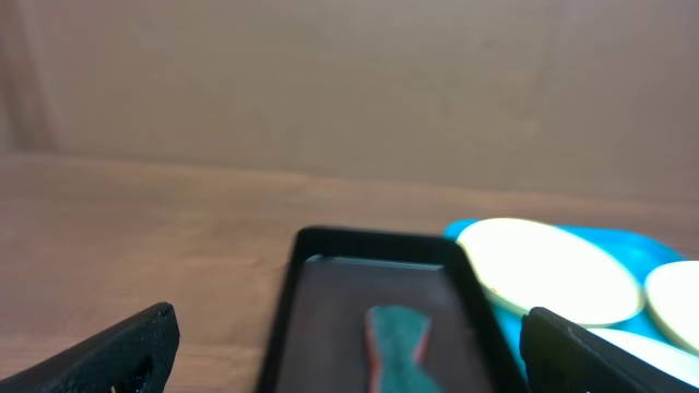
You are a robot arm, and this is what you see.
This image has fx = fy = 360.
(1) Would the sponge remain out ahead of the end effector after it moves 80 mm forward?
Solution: yes
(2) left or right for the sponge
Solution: right
